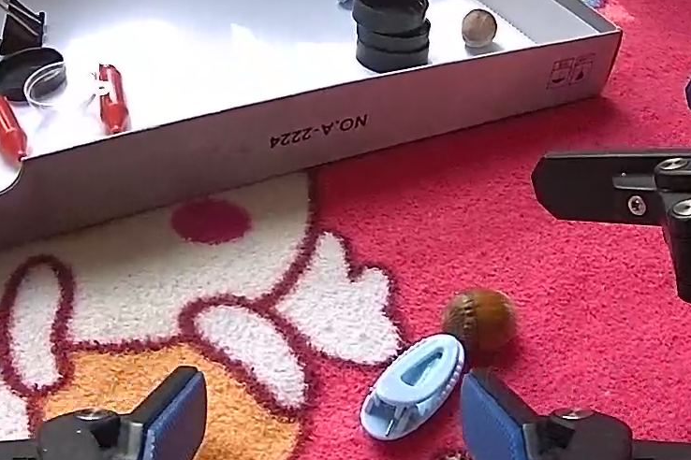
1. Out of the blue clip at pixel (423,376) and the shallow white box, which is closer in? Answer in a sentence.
The blue clip is closer.
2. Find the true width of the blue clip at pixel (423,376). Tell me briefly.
roughly 0.7 inches
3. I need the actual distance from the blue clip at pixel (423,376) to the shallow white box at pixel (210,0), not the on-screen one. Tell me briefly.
Around 9.6 inches, point to point.
